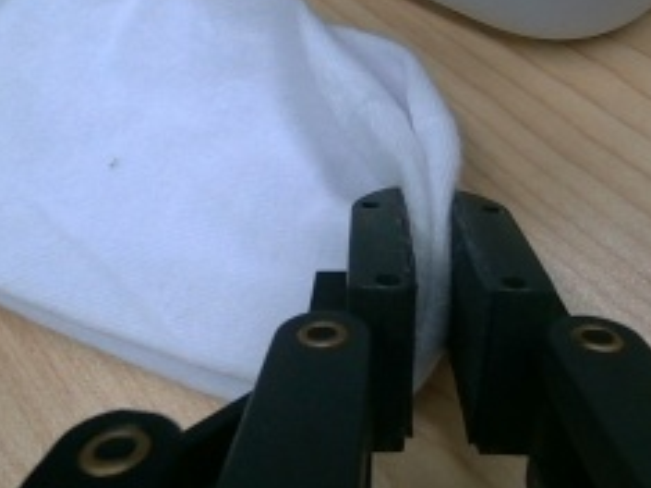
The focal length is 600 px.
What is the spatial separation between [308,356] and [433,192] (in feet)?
0.144

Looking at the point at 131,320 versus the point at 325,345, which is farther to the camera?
the point at 131,320

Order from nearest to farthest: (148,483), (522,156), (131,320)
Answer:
(148,483), (131,320), (522,156)

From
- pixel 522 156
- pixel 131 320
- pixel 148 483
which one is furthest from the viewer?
pixel 522 156

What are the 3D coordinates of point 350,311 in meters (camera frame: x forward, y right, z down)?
(0.075, 0.003, 0.008)

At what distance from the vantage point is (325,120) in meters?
0.116

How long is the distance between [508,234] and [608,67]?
0.229 ft

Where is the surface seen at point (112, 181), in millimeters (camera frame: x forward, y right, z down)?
(121, -41, -12)

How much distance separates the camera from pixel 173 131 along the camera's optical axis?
0.407 ft

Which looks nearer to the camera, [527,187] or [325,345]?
[325,345]

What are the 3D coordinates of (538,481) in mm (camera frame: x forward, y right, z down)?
(74, 27, 30)

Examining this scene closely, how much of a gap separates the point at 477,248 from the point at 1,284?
0.279ft

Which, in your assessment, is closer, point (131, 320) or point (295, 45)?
point (131, 320)

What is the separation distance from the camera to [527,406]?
0.076 m

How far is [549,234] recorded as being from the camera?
116 millimetres

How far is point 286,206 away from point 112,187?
38mm

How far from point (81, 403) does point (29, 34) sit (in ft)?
0.298

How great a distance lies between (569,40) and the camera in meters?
0.135

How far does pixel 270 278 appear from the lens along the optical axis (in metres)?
0.101

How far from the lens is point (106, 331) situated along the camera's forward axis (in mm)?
104

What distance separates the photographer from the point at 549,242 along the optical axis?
0.379 feet

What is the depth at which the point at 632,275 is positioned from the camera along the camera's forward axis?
0.109 m

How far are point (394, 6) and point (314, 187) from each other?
0.070 meters
